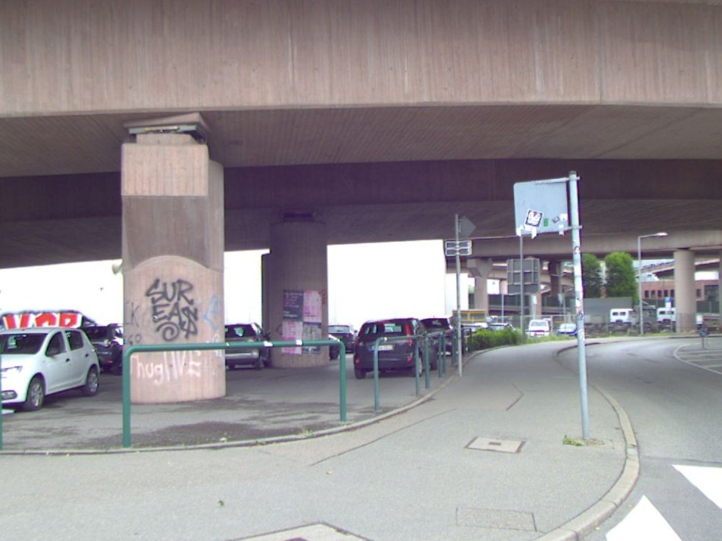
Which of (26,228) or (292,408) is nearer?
(292,408)

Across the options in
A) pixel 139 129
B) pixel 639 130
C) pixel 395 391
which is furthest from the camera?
pixel 639 130

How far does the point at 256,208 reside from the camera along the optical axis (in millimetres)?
24521

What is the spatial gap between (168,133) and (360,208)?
1345cm

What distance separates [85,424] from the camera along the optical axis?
9737 millimetres

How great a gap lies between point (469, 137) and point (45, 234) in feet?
53.6

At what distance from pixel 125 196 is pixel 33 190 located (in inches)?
479

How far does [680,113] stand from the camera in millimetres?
16315

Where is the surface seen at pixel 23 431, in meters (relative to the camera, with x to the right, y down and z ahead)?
(-4.19, 1.92, 9.00)

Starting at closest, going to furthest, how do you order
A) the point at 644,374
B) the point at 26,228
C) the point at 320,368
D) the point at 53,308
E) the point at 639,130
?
the point at 639,130 → the point at 644,374 → the point at 320,368 → the point at 26,228 → the point at 53,308

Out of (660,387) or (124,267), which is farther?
(660,387)

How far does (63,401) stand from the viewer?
49.8 ft

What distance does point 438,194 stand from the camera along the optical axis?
84.6 ft

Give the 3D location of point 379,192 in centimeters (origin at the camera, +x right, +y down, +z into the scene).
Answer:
(58, -251, 2523)

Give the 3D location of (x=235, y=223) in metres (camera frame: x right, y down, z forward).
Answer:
(-4.53, -1.63, 26.79)

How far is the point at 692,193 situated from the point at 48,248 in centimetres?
2505

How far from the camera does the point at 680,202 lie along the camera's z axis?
31579mm

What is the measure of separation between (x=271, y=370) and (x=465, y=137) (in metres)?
9.82

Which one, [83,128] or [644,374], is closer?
[83,128]

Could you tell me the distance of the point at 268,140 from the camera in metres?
15.3

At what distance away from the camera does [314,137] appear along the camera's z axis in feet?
50.6

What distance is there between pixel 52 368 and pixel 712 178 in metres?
26.0

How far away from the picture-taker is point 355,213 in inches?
1063
